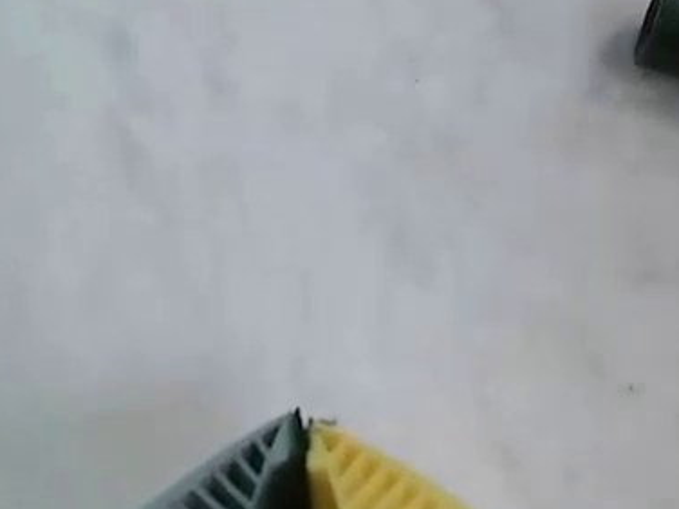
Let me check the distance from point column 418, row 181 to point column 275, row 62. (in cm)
About 4 centimeters apart.
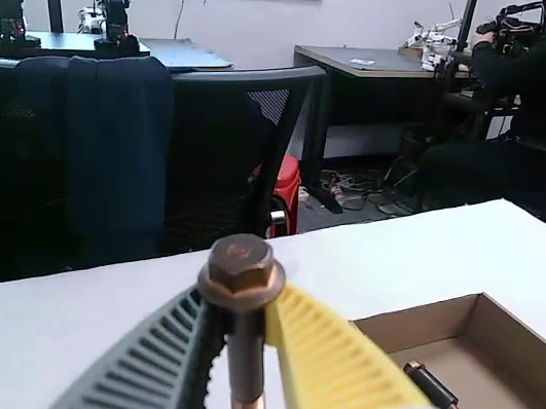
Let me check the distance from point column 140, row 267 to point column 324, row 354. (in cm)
About 51 centimeters apart.
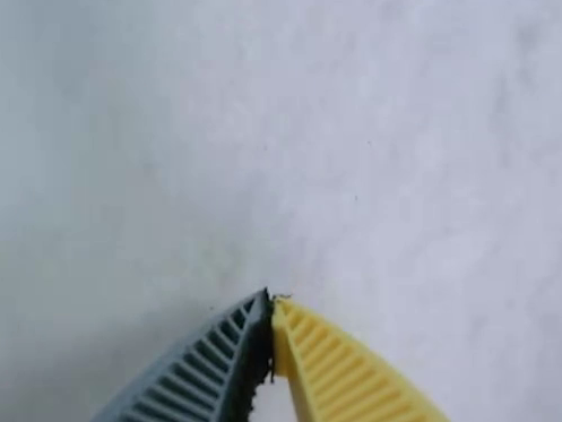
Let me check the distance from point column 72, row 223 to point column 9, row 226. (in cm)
About 2 centimeters apart.
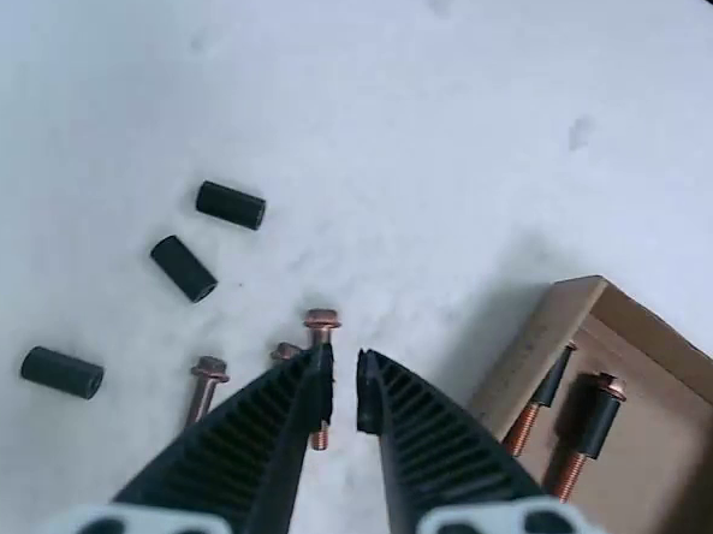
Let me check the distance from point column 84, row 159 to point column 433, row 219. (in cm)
About 19 centimeters apart.
